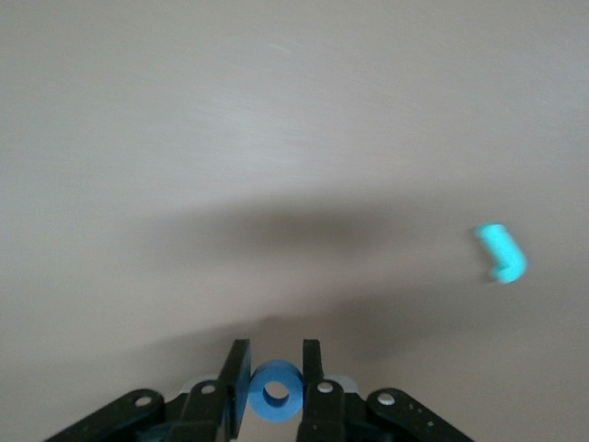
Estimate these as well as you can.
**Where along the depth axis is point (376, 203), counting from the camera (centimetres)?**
19.2 cm

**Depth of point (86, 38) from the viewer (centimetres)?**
17.8 cm

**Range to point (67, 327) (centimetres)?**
19.3 cm

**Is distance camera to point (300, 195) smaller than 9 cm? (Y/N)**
N

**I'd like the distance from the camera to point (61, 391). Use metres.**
0.197 m

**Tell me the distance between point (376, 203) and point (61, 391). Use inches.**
8.0 in

